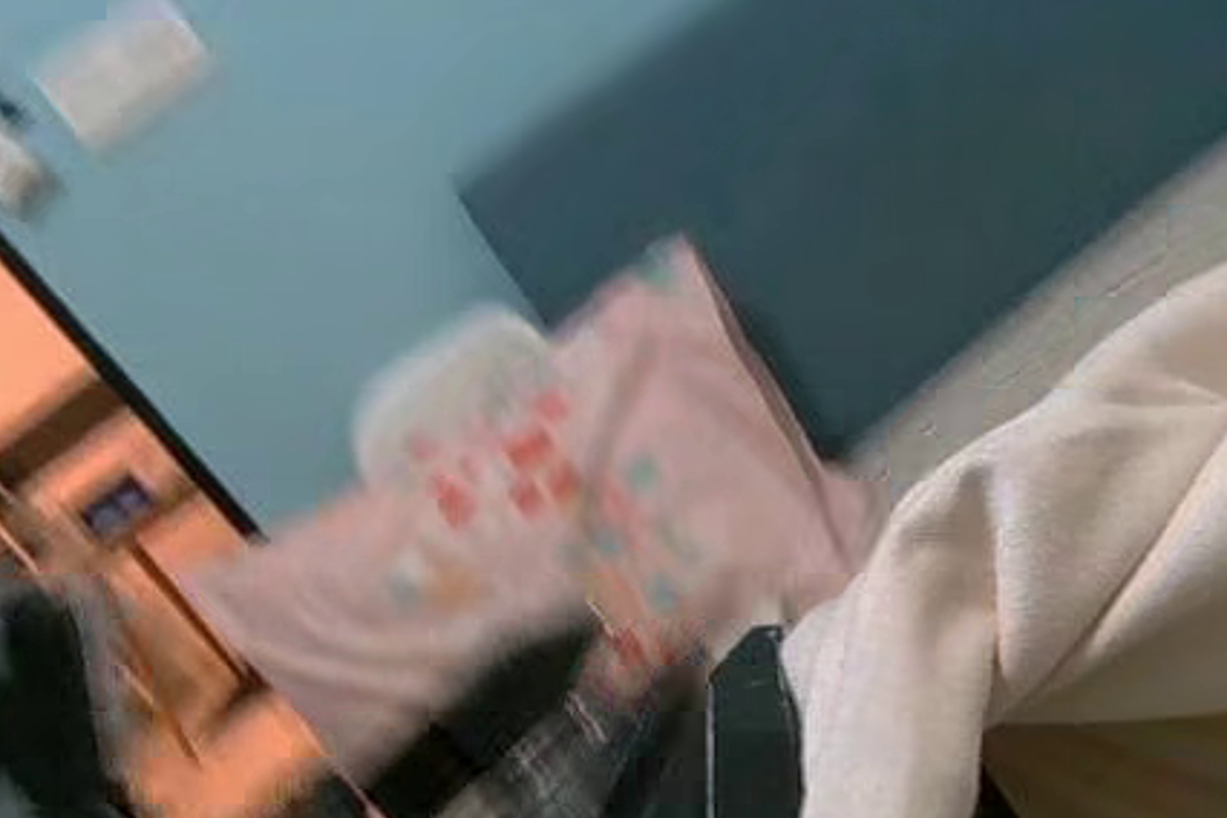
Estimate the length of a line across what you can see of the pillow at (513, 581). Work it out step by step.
Physical size ≈ 57.8 cm
Opposite edges: (312, 723), (779, 395)
Apparent size = sqrt((779 - 312)^2 + (723 - 395)^2) = 571 px
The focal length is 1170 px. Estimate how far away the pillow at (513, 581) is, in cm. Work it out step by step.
Distance = focal length * physical size / apparent size = 1170 * 57.8 / 571 = 118.4 cm
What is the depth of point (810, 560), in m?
1.08
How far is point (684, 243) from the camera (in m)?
1.17
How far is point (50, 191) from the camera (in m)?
1.20
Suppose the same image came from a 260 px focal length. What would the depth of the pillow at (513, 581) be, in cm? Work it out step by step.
Distance = focal length * physical size / apparent size = 260 * 57.8 / 571 = 26.3 cm
